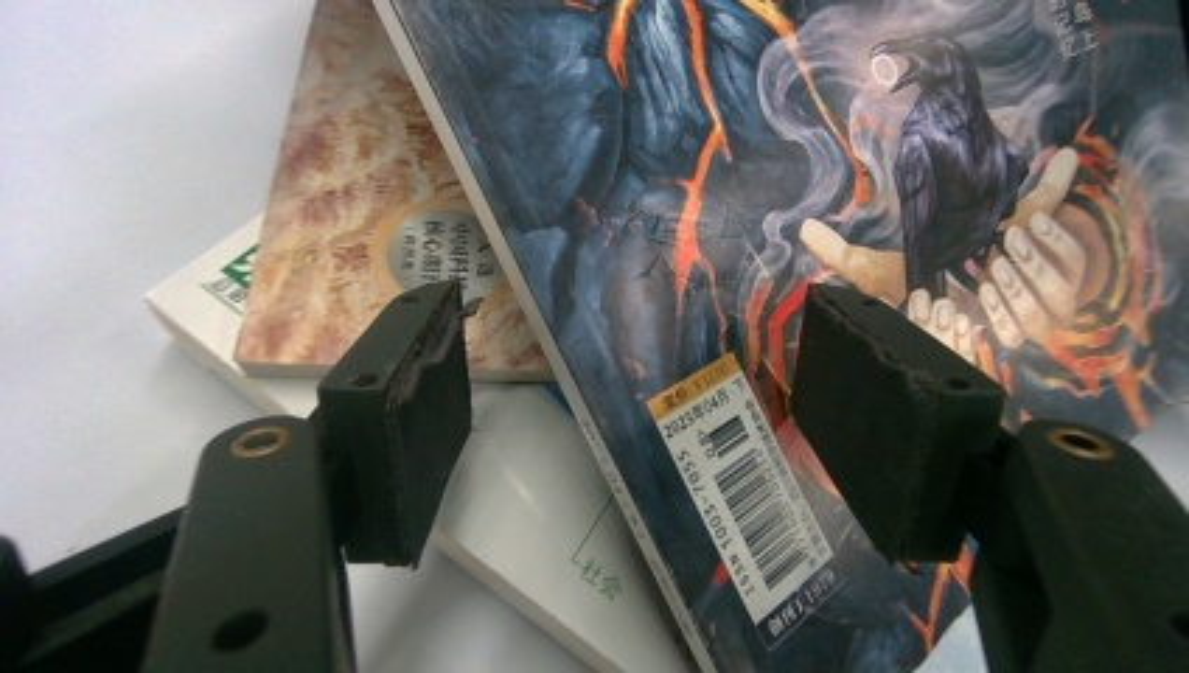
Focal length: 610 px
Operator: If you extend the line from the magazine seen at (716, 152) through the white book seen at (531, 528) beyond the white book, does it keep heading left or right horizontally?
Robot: left
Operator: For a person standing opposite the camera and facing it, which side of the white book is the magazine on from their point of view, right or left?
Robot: left
